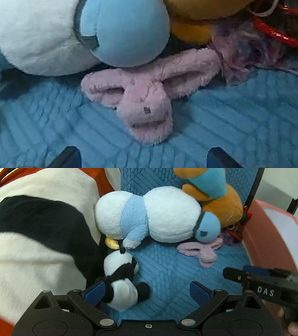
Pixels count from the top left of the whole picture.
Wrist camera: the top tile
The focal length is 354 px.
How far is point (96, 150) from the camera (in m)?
0.253
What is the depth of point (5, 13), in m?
0.246
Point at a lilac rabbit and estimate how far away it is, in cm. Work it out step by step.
Location: (146, 89)
Edges: (149, 64), (167, 139)
Span in the image = √((167 − 149)² + (139 − 64)²) = 77 px
True span ≈ 5.3 cm
Depth = focal length × true span / span in the image = 354 × 5.3 / 77 = 24.4 cm
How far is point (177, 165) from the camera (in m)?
0.228
